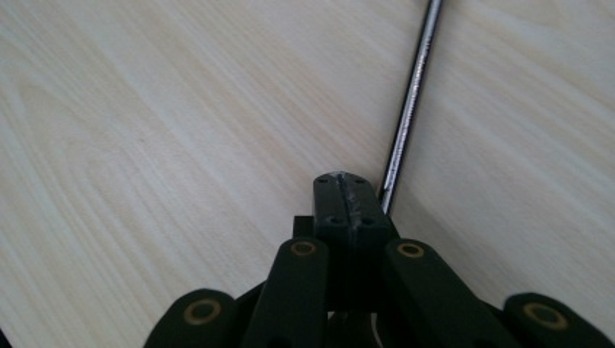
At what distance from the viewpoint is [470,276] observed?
106 millimetres

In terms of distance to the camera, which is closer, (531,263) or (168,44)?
(531,263)

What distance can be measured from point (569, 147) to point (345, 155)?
76mm

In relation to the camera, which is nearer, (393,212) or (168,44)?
(393,212)

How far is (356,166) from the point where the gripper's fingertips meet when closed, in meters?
0.014

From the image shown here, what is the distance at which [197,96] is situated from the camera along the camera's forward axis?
12.8 centimetres

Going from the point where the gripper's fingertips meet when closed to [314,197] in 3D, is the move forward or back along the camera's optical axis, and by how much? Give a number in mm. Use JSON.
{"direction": "back", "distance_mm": 27}

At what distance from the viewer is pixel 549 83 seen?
110mm

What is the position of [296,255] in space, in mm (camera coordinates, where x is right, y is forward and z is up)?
(-2, 68, -18)

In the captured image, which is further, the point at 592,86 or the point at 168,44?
the point at 168,44

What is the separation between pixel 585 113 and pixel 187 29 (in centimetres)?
15.4

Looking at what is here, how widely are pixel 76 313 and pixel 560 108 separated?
0.644 ft

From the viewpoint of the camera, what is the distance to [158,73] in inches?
5.20

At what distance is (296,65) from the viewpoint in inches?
4.89

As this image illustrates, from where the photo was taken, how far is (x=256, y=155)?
12.2 cm

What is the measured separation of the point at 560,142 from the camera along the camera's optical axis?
0.353 feet

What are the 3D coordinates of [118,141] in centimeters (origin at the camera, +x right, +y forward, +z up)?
(-7.9, 13.1, 1.3)

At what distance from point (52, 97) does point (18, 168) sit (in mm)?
34

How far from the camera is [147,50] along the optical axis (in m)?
0.134

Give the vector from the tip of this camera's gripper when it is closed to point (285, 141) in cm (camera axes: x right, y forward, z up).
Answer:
(-1.7, 0.8, 1.9)

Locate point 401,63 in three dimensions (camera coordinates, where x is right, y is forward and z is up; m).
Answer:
(0.036, 0.119, 0.042)

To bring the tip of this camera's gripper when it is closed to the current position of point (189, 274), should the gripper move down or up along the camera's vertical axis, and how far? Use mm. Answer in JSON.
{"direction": "down", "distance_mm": 32}

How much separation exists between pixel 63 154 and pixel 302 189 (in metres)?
0.104

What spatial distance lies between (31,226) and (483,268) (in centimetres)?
17.7

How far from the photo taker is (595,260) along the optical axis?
0.102 metres
